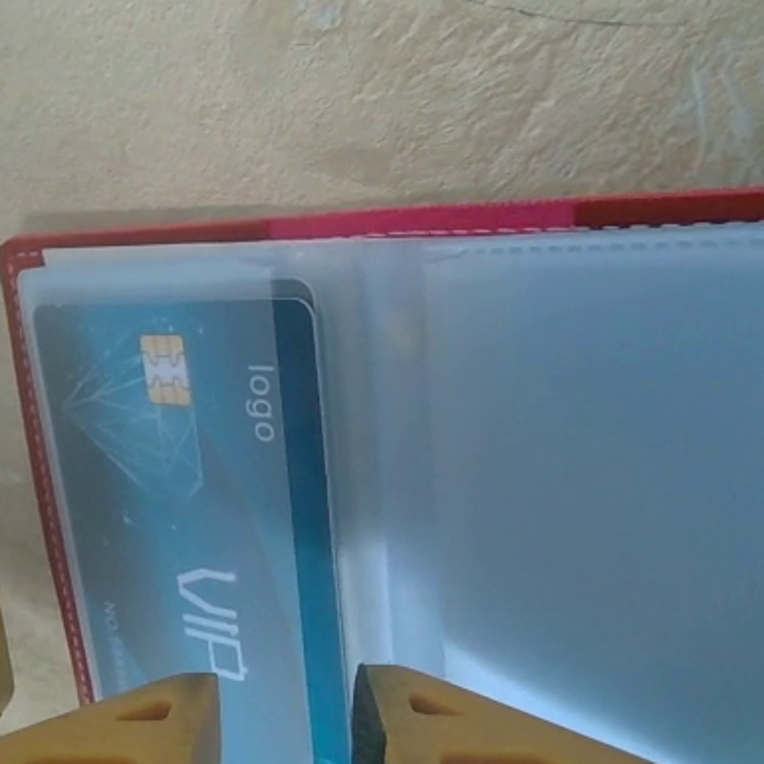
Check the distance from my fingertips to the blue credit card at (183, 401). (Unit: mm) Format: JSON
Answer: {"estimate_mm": 50}
